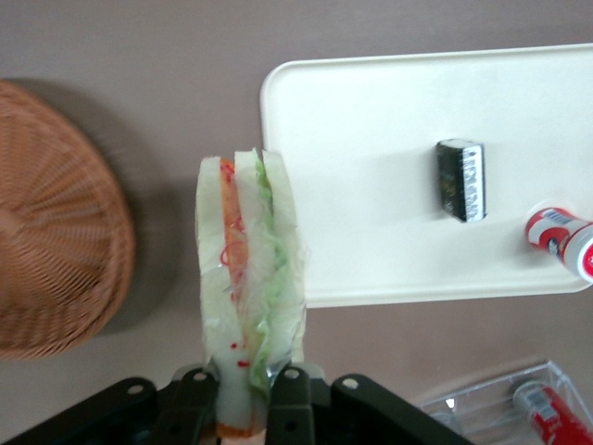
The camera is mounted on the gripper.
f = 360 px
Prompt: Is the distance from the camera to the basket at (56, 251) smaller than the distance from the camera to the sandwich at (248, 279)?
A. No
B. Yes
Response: A

